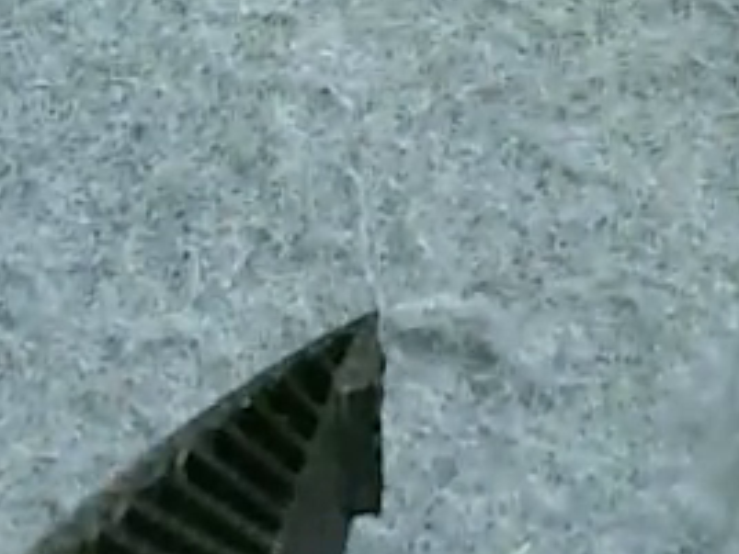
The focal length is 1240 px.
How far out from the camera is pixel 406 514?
0.164 meters

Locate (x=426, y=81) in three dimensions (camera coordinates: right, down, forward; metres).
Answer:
(0.008, -0.028, 0.178)

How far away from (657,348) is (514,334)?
0.019 metres

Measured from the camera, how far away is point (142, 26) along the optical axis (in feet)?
0.619

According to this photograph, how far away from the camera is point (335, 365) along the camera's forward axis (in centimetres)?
12.4

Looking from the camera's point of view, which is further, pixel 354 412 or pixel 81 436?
pixel 81 436

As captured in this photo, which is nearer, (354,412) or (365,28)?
(354,412)

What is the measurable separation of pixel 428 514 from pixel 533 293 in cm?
3.2

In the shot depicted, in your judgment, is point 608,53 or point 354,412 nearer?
point 354,412

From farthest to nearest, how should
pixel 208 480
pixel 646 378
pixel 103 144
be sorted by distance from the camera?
pixel 103 144
pixel 646 378
pixel 208 480

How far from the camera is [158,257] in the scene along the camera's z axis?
7.05 inches

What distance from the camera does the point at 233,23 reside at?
18.6 centimetres

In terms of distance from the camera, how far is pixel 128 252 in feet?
0.591

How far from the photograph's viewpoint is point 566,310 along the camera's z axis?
167mm

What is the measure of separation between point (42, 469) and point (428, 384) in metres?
0.053

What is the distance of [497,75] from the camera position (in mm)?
177

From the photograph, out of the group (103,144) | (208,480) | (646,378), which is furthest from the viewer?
(103,144)

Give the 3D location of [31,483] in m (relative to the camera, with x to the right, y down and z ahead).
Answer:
(-0.045, 0.027, 0.174)

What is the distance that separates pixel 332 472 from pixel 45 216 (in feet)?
0.276

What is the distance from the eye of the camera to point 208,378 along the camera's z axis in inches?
6.83

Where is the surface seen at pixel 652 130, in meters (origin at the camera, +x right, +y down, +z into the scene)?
(0.040, -0.020, 0.171)

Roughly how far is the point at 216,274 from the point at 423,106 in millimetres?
38

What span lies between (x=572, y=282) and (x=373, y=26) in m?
0.049
